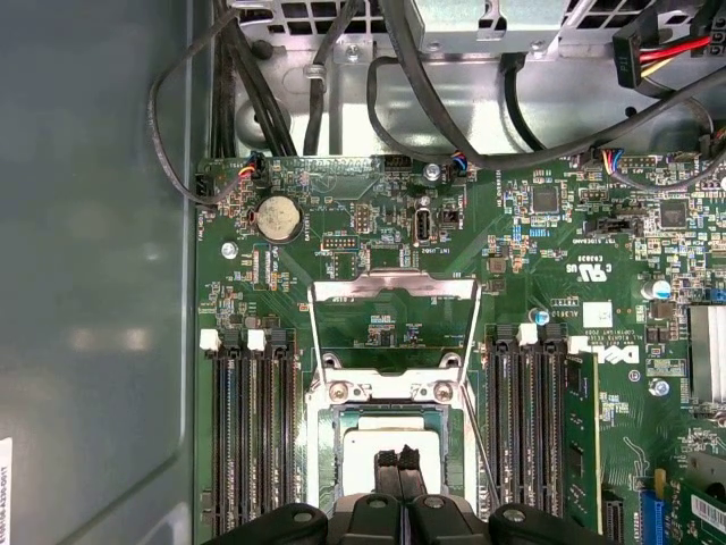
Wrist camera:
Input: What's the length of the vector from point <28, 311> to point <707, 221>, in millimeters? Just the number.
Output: 261
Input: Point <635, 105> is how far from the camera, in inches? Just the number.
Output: 8.7
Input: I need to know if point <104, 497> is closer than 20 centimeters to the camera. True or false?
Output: True
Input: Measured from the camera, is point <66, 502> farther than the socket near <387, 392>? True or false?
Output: False
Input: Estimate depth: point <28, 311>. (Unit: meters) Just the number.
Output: 0.113
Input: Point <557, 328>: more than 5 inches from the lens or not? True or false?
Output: True
